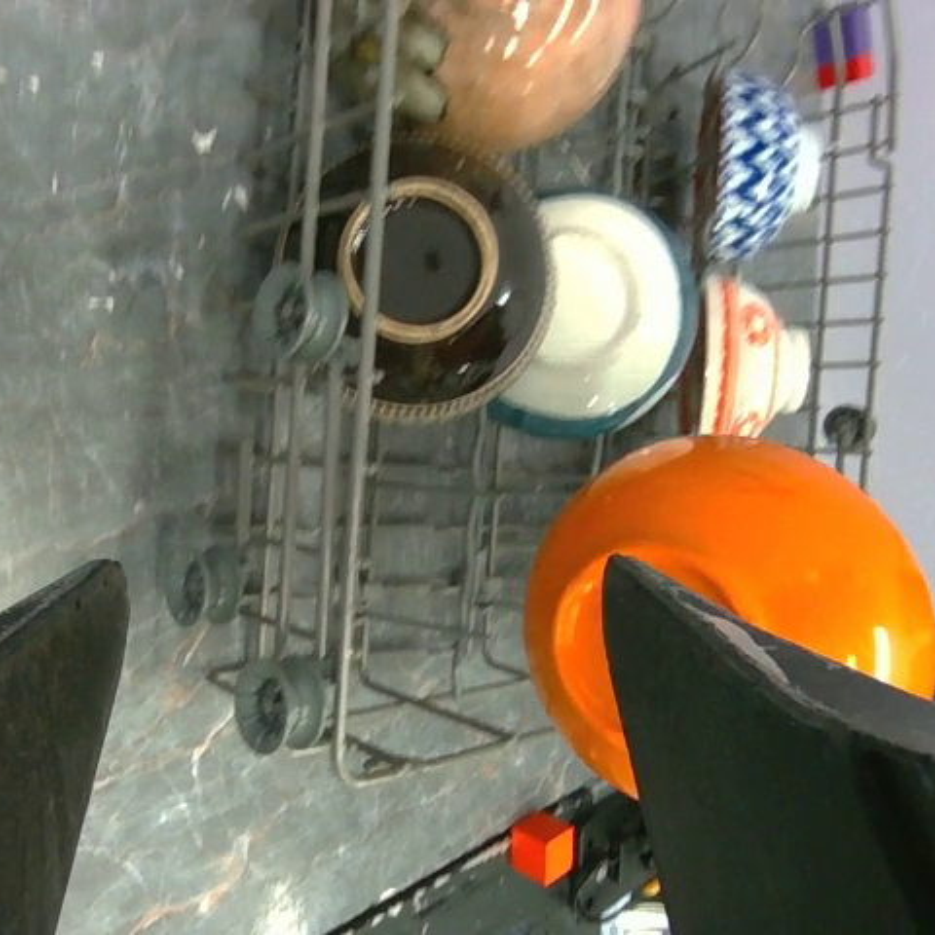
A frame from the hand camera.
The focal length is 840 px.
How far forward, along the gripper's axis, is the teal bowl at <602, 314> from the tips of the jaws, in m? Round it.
0.18 m

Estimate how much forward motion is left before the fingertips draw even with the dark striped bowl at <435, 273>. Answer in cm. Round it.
15 cm

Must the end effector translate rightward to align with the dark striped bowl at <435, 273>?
yes

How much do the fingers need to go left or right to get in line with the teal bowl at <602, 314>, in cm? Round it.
right 10 cm

